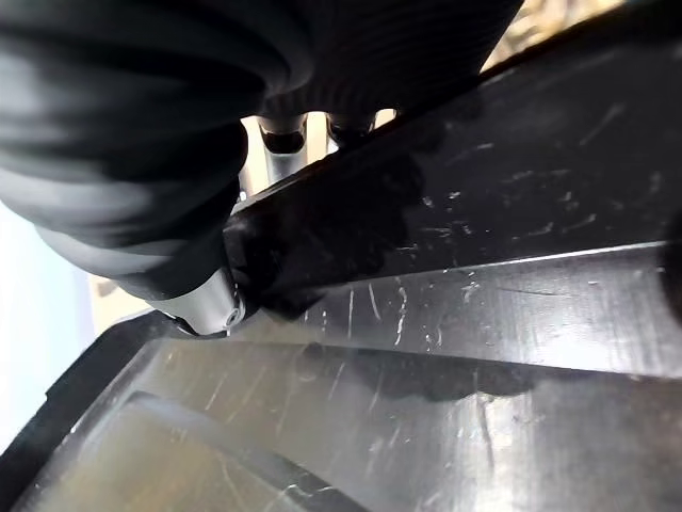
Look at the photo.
Prompt: Could you check if the surface at (395, 443) is closer to the camera than 2 in? (Y/N)
Response: N

Prompt: How far is the surface at (212, 276) from where the picture was taken?
Response: 3.6 in

Prompt: closer one? the surface at (444, 253) / the surface at (654, 100)
Response: the surface at (654, 100)

Prompt: I'd like to know the distance between the surface at (654, 100) and the surface at (338, 75).
Response: 2.2 in

Prompt: How far away does the surface at (575, 273) sit from the point where this was shot?
Response: 2.8 in

Prompt: What is the depth value of the surface at (363, 172)?
Response: 3.3 in

